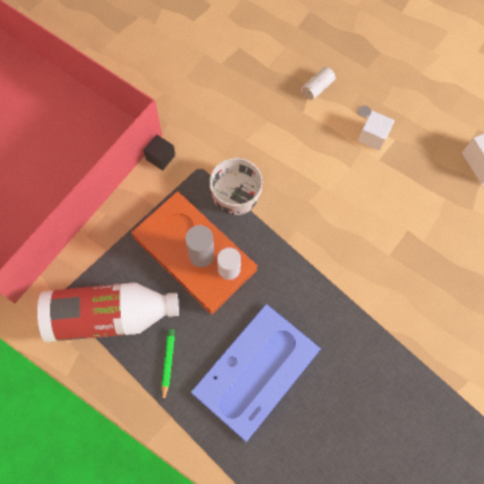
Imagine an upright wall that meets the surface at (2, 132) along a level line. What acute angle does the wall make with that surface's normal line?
0°
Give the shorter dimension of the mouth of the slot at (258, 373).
3.3 cm
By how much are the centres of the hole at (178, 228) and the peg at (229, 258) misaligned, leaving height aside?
9.1 cm
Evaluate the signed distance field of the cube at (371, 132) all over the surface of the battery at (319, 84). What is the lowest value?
8.1 cm
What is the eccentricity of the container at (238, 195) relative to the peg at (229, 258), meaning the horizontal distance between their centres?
12.2 cm
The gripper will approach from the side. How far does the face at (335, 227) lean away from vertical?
90°
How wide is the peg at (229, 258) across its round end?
2.9 cm
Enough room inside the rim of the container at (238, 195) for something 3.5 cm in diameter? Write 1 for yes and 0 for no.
1
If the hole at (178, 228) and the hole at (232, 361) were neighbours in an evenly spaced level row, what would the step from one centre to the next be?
19.5 cm
